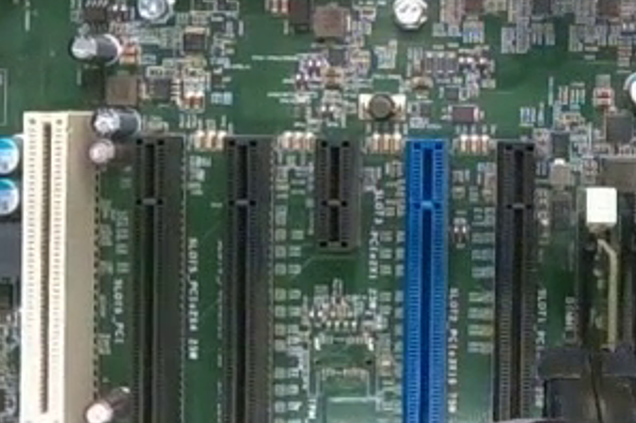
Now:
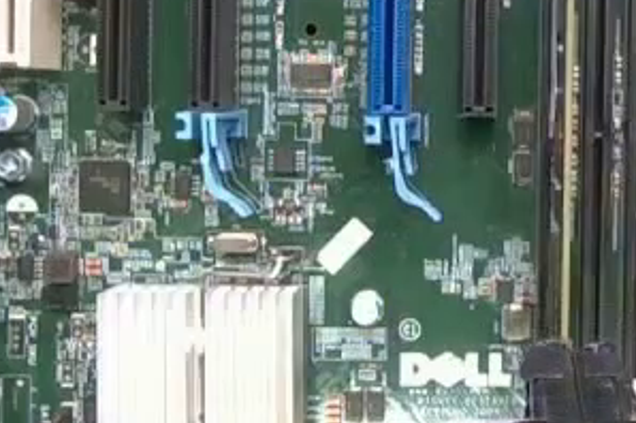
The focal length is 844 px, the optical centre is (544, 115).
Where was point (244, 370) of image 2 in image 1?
out of view
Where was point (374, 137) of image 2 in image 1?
out of view
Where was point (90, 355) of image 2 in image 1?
out of view
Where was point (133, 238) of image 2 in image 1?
out of view
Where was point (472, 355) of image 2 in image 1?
out of view
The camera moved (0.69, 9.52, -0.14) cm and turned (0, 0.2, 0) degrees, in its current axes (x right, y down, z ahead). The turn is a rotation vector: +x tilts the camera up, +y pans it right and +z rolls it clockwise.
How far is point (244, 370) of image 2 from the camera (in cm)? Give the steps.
In image 1: out of view, so can't triangulate
Depth by eye ≈ 18.7 cm
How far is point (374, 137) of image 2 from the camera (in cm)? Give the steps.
In image 1: out of view, so can't triangulate
Depth by eye ≈ 18.5 cm
